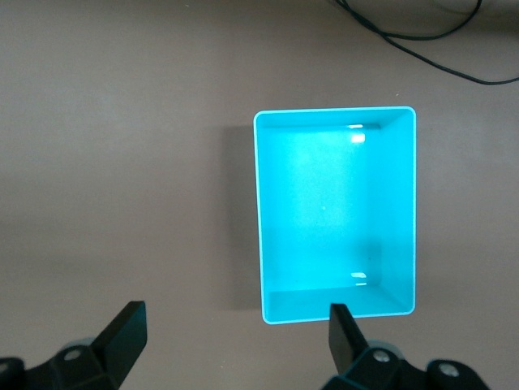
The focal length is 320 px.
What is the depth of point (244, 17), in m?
0.532
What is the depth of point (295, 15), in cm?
53.5
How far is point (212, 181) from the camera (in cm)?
55.5
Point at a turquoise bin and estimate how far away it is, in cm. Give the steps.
Pixel: (336, 168)
Edge pixels: (259, 217), (415, 211)
Apparent span = √((415 - 259)² + (217 - 211)²) = 156 px
True span ≈ 25.5 cm
Depth = focal length × true span / apparent span = 320 × 25.5 / 156 = 52.3 cm
